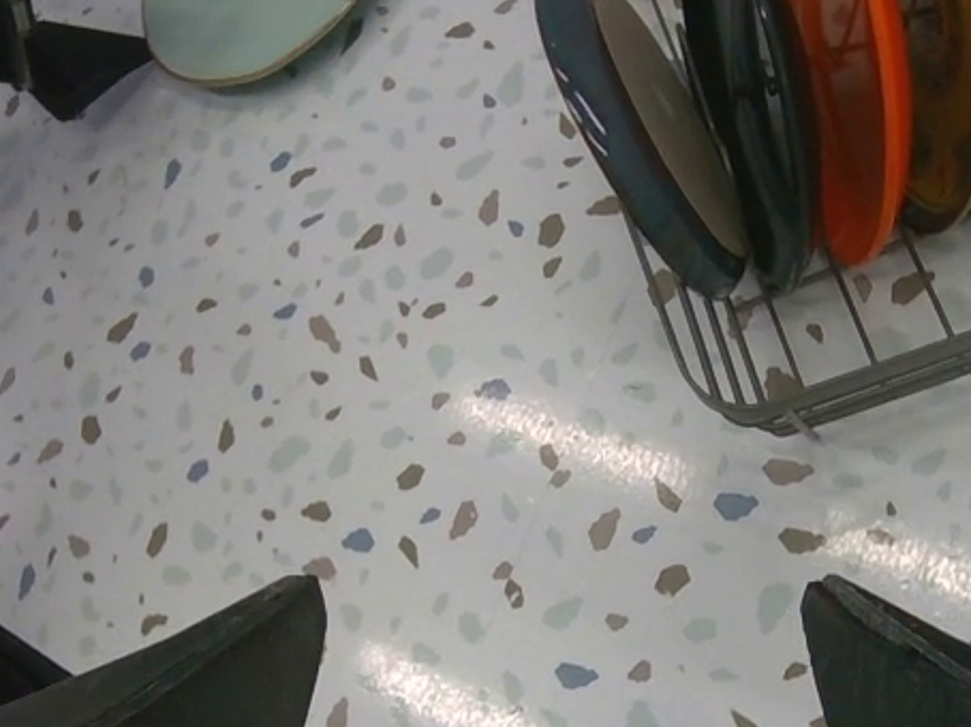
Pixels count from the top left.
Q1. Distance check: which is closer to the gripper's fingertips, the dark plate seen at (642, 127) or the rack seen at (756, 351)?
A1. dark plate

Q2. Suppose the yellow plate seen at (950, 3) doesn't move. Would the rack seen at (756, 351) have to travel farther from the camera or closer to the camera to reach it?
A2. closer

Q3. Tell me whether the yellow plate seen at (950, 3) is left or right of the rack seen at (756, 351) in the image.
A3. right

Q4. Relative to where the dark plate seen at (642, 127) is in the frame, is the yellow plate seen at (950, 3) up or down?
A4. up

